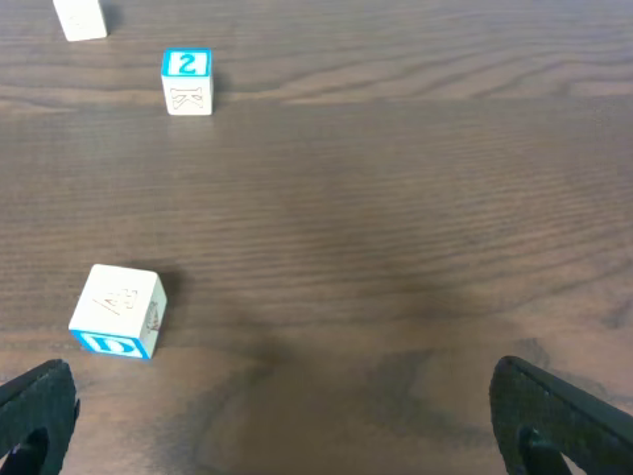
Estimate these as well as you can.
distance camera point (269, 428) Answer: ~18.2 centimeters
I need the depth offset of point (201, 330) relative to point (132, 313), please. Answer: ~3.1 centimeters
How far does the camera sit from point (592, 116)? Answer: ~33.3 centimeters
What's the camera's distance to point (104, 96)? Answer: ~27.9 centimeters
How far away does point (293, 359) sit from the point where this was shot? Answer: ~20.0 centimeters
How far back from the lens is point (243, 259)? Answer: ~22.6 centimeters
